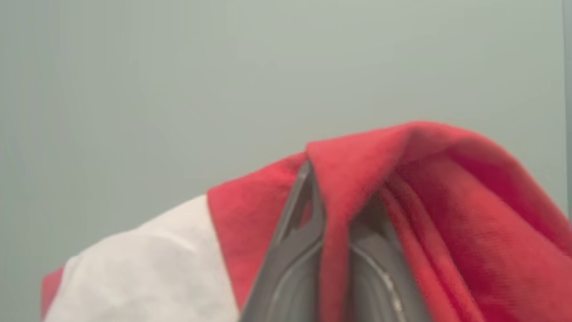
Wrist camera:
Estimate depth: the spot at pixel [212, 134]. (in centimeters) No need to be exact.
around 63 centimeters

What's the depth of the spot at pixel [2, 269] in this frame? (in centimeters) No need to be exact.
around 66 centimeters

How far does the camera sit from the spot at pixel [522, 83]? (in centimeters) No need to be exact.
around 59 centimeters

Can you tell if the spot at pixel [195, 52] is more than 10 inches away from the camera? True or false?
true

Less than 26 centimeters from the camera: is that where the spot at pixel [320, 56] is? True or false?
false

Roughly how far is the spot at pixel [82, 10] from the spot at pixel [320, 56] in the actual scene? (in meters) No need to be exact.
around 0.35 meters

